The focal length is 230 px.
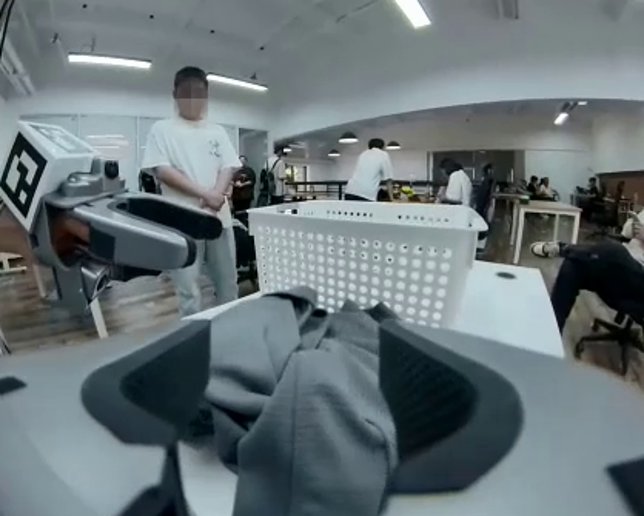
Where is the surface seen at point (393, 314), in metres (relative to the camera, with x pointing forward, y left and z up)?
(0.297, -0.090, -0.073)

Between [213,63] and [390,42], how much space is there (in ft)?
11.92

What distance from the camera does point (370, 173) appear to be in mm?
2401

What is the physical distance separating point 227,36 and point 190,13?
34.36 inches

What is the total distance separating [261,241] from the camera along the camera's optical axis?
0.38 metres

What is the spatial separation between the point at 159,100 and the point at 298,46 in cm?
306.1

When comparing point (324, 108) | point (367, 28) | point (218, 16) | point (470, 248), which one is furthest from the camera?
point (324, 108)

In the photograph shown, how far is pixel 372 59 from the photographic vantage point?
3.28 metres

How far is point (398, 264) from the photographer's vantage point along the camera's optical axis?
0.29m

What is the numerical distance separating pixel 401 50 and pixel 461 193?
2.83m

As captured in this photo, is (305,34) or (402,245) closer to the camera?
(402,245)

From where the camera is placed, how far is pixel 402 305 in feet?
1.00

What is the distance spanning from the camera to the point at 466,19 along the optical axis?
2.15 m

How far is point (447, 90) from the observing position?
9.262 ft

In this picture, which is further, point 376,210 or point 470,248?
point 376,210

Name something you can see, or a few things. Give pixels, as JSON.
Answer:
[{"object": "cloth", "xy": [304, 430]}]

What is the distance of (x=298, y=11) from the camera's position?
2271mm

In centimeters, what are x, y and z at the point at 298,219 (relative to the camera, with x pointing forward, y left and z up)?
(33.5, 3.4, 5.6)
